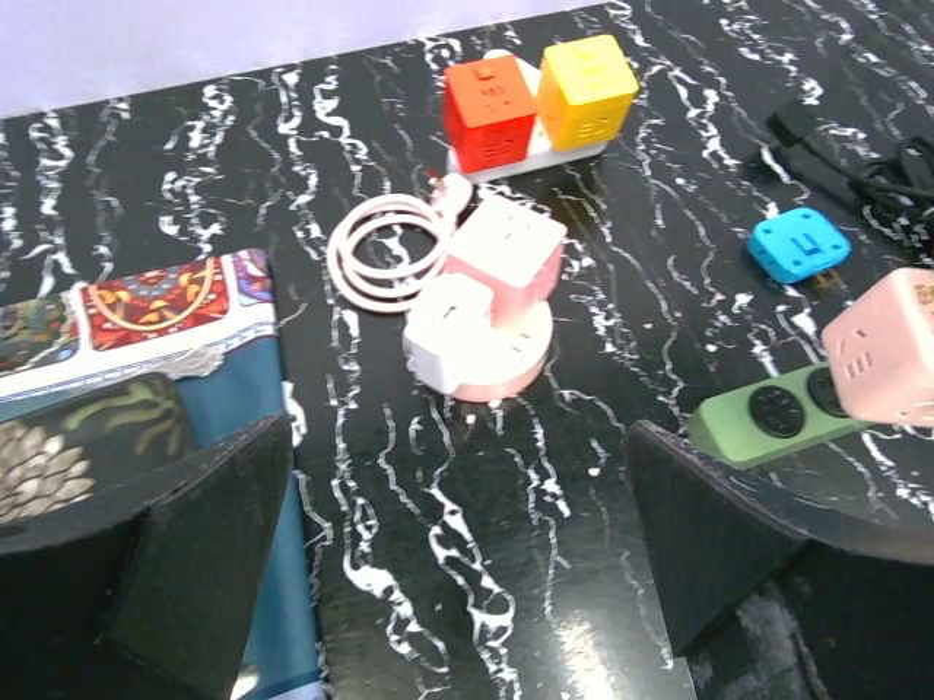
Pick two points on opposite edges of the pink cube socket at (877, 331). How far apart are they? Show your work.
Physical size ≈ 6.7 cm
Edges: (877, 282), (877, 422)
Size in pixels = 422 - 282 = 140 px
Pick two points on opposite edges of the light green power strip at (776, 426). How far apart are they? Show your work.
Physical size ≈ 4.8 cm
Edges: (761, 382), (786, 453)
Size in pixels = √((786 - 761)² + (453 - 382)²) = 75 px
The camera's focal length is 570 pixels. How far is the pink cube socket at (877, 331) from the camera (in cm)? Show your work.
Distance from the camera = focal length × physical size / size in pixels = 570 × 6.7 / 140 = 27.3 cm
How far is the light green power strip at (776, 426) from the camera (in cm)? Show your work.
Distance from the camera = focal length × physical size / size in pixels = 570 × 4.8 / 75 = 36.5 cm
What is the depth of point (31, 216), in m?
0.49
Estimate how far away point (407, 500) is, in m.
0.37
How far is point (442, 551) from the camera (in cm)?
35.4
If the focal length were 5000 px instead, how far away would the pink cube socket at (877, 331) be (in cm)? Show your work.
Distance from the camera = focal length × physical size / size in pixels = 5000 × 6.7 / 140 = 239.3 cm
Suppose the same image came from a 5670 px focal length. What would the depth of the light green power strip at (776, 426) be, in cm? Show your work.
Distance from the camera = focal length × physical size / size in pixels = 5670 × 4.8 / 75 = 362.9 cm
